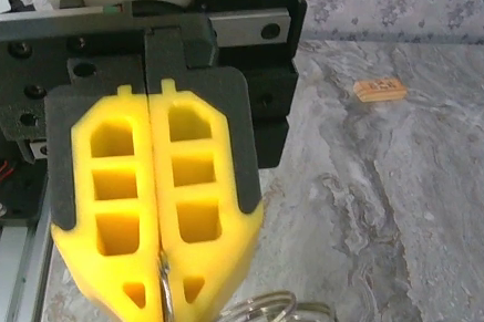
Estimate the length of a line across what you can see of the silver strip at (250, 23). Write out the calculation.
Physical size ≈ 1.0 cm
Opposite edges: (249, 11), (252, 44)
Size in pixels = √((252 - 249)² + (44 - 11)²) = 33 px
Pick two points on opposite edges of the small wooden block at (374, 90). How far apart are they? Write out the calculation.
Physical size ≈ 6.7 cm
Opposite edges: (355, 92), (405, 87)
Size in pixels = √((405 - 355)² + (92 - 87)²) = 50 px
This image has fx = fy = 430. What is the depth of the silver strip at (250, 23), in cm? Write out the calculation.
Depth = focal length · physical size / size in pixels = 430 · 1.0 / 33 = 13.0 cm
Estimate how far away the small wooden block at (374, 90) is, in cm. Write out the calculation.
Depth = focal length · physical size / size in pixels = 430 · 6.7 / 50 = 57.6 cm
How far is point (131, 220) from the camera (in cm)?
10.1
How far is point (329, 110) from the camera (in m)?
0.543
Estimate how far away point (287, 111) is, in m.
0.153
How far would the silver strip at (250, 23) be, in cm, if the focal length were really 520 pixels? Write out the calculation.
Depth = focal length · physical size / size in pixels = 520 · 1.0 / 33 = 15.8 cm
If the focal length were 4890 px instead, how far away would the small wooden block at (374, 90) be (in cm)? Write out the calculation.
Depth = focal length · physical size / size in pixels = 4890 · 6.7 / 50 = 655.3 cm
